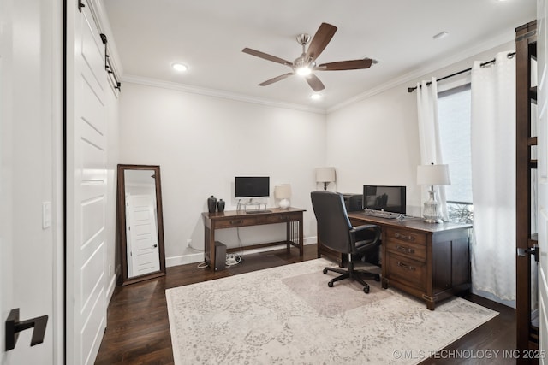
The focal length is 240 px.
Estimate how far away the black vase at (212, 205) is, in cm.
370.5
